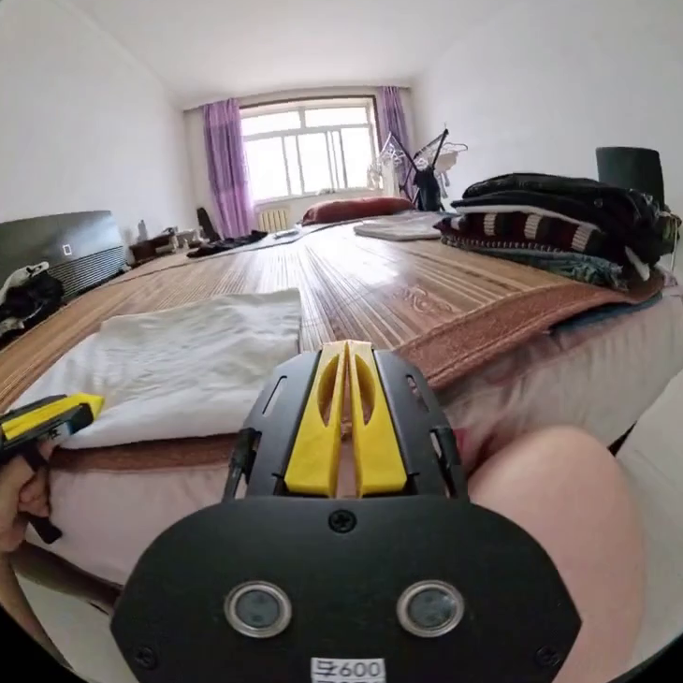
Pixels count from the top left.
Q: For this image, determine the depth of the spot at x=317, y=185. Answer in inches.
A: 152.5
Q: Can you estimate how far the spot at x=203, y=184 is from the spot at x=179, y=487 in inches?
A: 179.5
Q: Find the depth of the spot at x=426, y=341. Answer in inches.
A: 9.5
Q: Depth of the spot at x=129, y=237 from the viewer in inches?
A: 76.2
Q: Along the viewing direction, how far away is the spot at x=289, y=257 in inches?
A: 30.3
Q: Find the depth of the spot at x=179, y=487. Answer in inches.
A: 6.7
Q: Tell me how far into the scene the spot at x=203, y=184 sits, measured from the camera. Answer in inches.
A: 132.2
